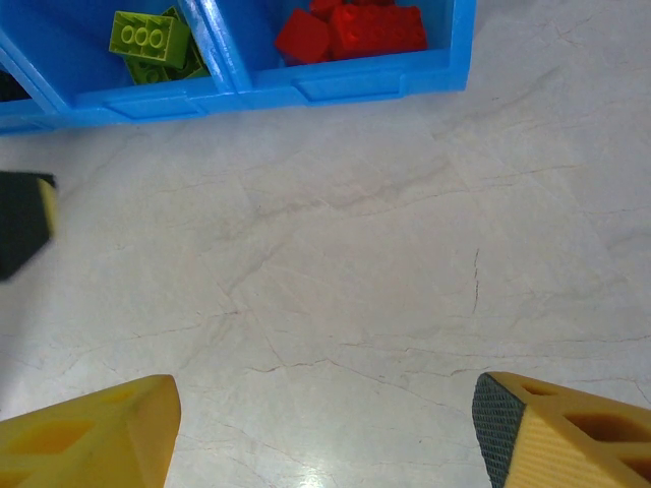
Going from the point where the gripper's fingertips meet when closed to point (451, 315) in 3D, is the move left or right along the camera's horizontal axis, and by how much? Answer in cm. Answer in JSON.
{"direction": "right", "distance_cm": 9.2}

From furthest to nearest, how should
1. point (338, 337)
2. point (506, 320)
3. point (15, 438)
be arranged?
1. point (338, 337)
2. point (506, 320)
3. point (15, 438)

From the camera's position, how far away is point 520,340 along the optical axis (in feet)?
0.90

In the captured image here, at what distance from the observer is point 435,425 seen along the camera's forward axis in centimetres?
28.3

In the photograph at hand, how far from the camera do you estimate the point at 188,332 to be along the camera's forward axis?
33.6 centimetres

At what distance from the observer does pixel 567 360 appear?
0.27 metres

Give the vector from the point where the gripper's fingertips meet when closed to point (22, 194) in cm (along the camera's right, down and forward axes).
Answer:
(-15.7, -6.2, 11.4)

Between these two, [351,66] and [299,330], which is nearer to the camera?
[351,66]

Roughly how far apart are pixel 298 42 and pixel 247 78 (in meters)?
0.05

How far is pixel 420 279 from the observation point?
29.1 cm

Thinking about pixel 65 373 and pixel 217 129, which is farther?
pixel 65 373

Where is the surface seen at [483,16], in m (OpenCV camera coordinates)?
(0.119, -0.168, 0.290)

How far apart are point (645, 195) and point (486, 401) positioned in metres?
0.25

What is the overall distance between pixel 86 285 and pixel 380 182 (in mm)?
280

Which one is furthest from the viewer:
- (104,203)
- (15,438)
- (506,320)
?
(104,203)

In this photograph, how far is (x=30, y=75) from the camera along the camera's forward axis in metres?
0.28

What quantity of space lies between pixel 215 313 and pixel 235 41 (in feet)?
0.67

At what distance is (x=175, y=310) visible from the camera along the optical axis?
1.115 feet

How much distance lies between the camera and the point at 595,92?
0.884ft

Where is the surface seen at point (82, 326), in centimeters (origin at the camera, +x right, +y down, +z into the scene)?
(-21.8, 7.5, 36.3)

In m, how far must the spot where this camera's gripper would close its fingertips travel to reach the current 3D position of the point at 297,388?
0.23

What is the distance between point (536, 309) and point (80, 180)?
0.40 m

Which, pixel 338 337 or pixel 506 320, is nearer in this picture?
pixel 506 320

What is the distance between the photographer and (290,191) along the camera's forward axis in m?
0.32

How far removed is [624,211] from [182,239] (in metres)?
0.33

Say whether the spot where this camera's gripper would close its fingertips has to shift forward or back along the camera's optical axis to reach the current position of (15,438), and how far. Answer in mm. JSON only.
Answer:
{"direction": "back", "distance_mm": 29}

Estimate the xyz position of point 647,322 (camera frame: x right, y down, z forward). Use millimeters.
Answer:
(210, 50, 255)
